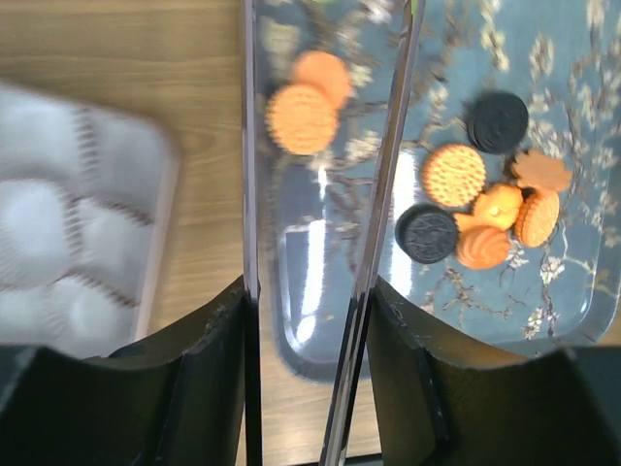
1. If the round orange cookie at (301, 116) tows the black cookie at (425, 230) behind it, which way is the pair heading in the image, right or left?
left
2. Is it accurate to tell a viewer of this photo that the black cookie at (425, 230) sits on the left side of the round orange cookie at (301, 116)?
no
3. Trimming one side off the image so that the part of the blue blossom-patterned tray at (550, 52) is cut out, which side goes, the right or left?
right
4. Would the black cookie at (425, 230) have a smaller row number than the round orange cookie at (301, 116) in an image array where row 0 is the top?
no
